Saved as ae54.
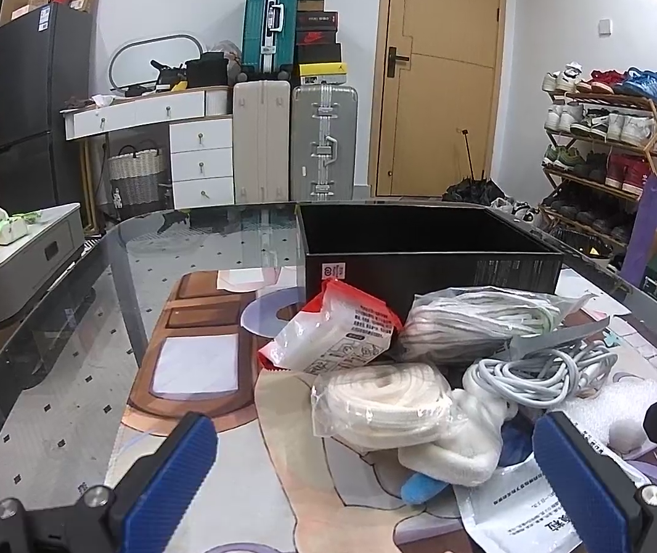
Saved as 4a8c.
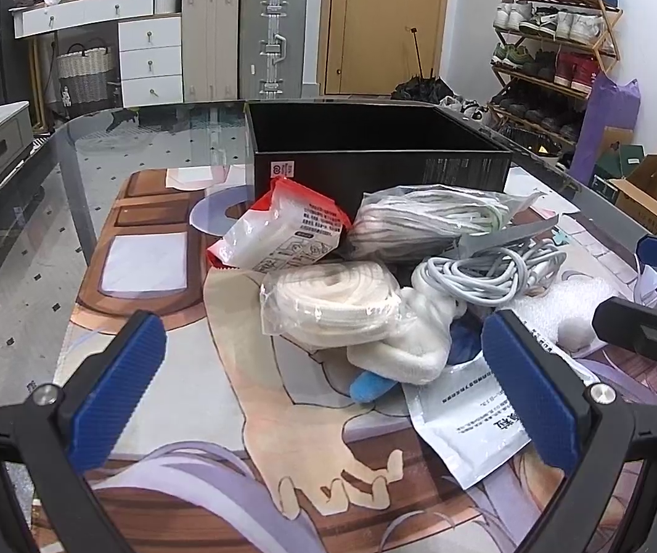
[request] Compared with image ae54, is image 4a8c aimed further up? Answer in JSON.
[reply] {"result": "no"}
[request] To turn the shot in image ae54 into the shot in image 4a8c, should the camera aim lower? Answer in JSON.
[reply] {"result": "yes"}
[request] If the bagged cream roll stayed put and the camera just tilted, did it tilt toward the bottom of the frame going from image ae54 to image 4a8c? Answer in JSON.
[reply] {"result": "yes"}
